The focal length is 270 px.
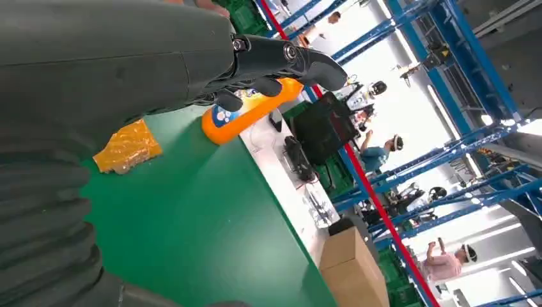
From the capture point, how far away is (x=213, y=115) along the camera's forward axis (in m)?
0.571
